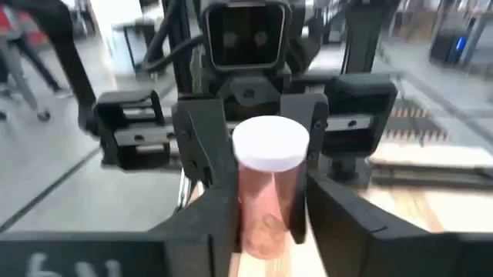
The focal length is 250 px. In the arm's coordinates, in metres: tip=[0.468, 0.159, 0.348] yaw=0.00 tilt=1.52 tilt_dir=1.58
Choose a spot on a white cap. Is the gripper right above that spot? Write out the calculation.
White cap: pixel (271, 138)
Spot straight below the gripper: (274, 182)
Error right in the image ~ -0.001 m
Error up in the image ~ -0.009 m, after correcting for the viewing angle (in raw pixels, the point is above the landing spot)
Image right, in the arm's axes = (cos(yaw), sin(yaw)) = (cos(0.00), sin(0.00)) = (1.000, 0.000)
Image up, in the arm's axes = (-sin(yaw), cos(yaw)) = (0.000, 1.000)
Move = error right * image right + error up * image up = -0.001 * (1.000, 0.000) + (-0.009) * (0.000, 1.000) = (-0.001, -0.009) m
Target = tip + move = (0.468, 0.159) + (-0.001, -0.009) = (0.467, 0.150) m
Length of the move = sqrt((-0.001)**2 + (-0.009)**2) = 0.009 m
Lined up (within 0.02 m)? 0.009 < 0.02, so yes
